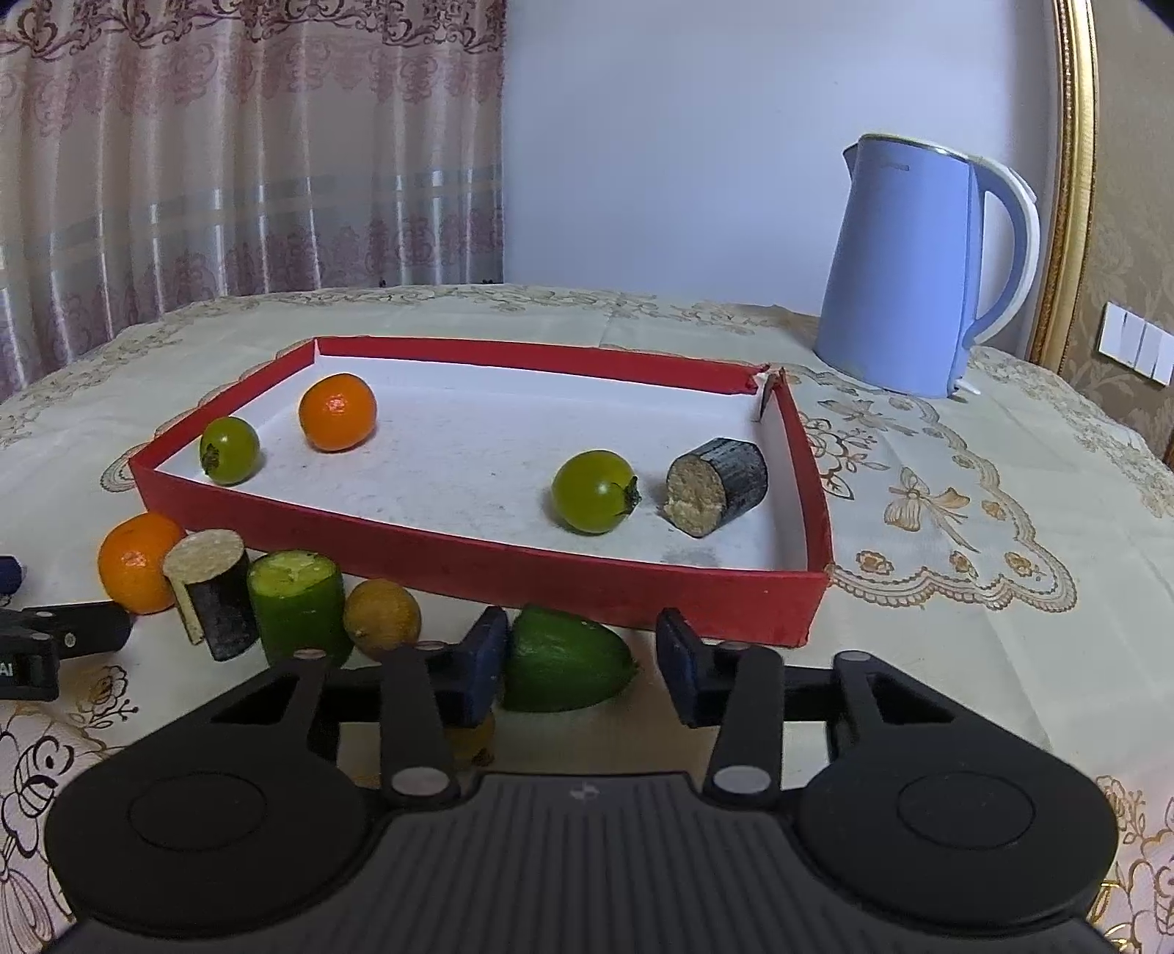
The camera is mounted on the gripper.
### Do you know how wide the green tomato at [593, 488] is, in centimetres?
3.5 cm

### Guess how far the green tomato at [593, 488] is from the lens. (in centimetres)
21.9 cm

### Find which of the dark cut cylinder at [205, 568] and the blue kettle lies farther from the camera.
the blue kettle

### How far is the dark cut cylinder at [205, 568] away from the green tomato at [593, 488], in centimetres?
14.9 cm

